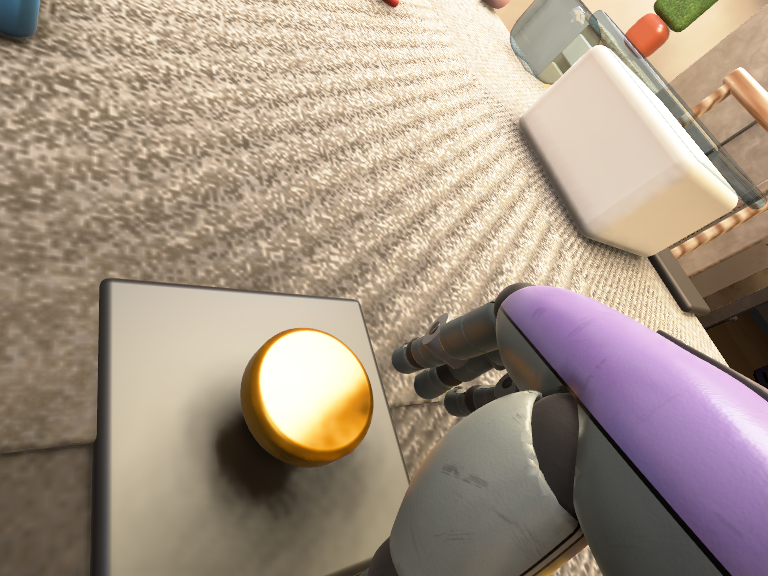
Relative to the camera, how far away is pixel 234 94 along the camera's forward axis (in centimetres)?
30.9

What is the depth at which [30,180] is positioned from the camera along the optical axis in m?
0.191

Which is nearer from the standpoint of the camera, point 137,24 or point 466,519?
point 466,519

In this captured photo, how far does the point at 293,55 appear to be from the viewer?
1.276ft

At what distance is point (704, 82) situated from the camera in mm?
2052

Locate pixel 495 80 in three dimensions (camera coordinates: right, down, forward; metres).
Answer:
(0.203, -0.378, 0.797)

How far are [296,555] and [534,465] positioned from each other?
0.140 m

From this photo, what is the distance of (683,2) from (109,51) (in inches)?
121.43

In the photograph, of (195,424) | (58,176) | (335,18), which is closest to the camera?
(195,424)

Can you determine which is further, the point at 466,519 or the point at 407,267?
the point at 407,267

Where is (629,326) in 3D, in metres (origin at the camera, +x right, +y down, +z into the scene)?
(0.049, 0.008, 0.087)

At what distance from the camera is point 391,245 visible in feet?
1.078

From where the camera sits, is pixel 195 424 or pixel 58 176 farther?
pixel 58 176

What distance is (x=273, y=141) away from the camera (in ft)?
1.011

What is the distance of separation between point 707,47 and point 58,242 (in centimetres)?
355.5

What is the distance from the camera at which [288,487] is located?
0.186 m

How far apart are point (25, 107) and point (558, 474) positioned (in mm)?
268

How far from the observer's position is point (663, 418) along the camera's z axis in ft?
0.202

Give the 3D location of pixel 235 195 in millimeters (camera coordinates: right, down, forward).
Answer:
(-88, -55, 260)

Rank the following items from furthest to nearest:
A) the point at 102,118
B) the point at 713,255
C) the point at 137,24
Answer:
the point at 713,255 → the point at 137,24 → the point at 102,118

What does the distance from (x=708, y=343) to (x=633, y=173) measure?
37.2cm

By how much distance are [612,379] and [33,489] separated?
17.6 centimetres

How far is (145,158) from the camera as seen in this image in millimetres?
234
